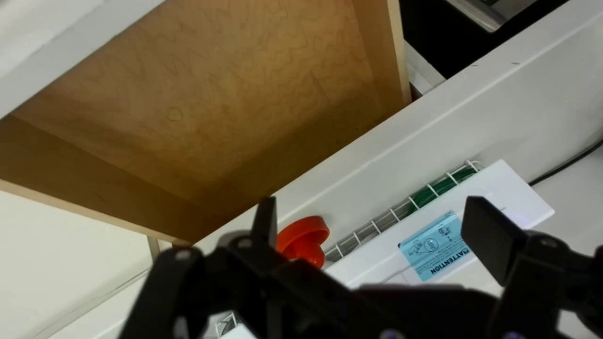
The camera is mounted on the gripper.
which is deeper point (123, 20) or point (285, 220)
It would be point (285, 220).
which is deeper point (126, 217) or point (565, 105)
It would be point (565, 105).
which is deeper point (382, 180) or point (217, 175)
It would be point (217, 175).
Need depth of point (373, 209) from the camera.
20.8 inches.
